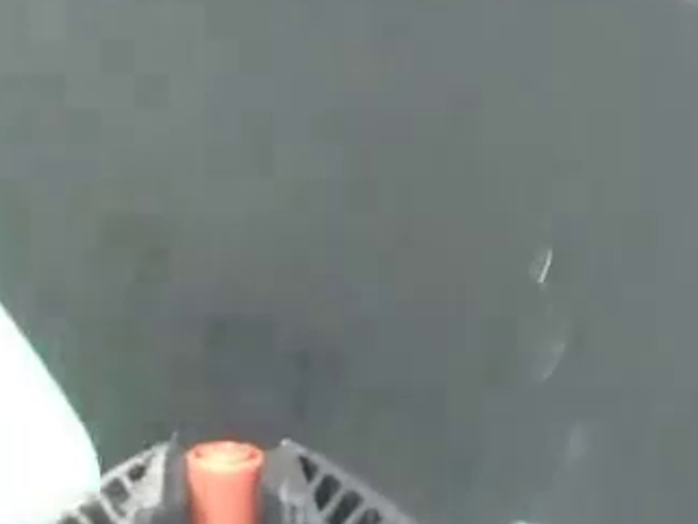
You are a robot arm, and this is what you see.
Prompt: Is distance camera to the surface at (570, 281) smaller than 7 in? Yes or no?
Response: no

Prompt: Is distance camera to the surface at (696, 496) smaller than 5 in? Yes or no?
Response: no

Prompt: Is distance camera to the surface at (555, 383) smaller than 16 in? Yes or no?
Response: yes

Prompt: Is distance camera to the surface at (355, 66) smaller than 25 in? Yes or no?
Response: yes

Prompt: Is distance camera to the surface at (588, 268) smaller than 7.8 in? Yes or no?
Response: no

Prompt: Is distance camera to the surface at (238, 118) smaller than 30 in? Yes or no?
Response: yes

